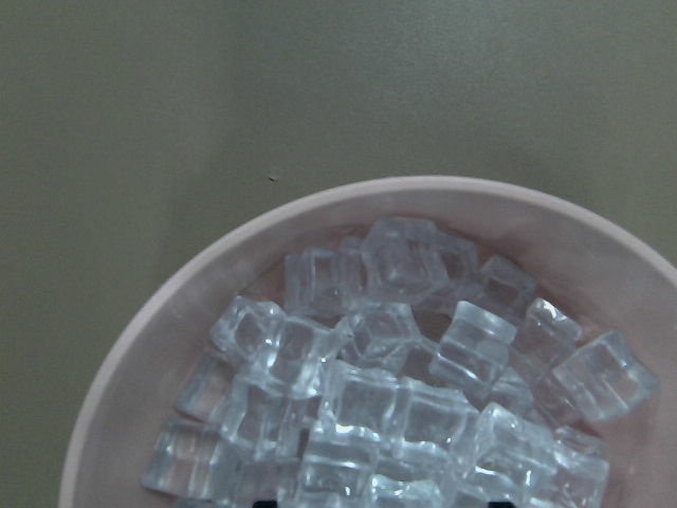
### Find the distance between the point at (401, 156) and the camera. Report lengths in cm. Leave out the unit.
22.6

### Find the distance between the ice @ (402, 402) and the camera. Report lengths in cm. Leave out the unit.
16.9

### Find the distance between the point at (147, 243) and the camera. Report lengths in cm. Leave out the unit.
22.6

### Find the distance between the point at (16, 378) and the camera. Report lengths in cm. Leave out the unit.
22.8

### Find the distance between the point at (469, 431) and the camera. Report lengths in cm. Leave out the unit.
17.0

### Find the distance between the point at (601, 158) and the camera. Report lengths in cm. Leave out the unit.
22.8

